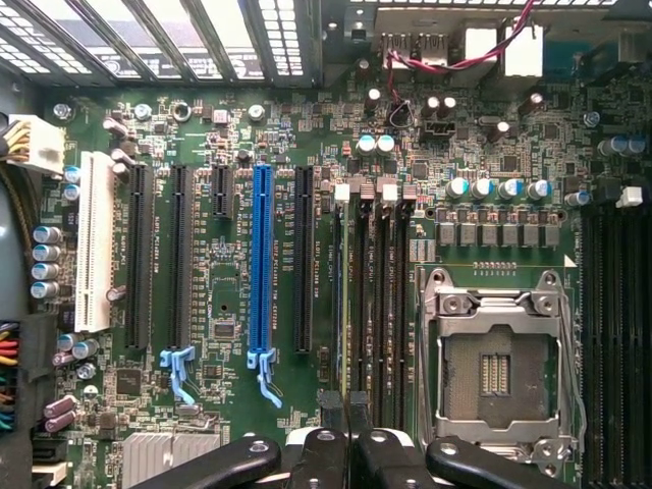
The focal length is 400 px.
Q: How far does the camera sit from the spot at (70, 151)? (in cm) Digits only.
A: 20.4
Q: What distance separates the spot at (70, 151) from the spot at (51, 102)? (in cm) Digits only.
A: 2.8
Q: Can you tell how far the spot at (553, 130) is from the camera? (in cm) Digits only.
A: 20.3
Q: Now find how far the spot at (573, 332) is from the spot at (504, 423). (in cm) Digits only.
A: 5.7
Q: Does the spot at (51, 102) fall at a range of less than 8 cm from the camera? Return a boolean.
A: false
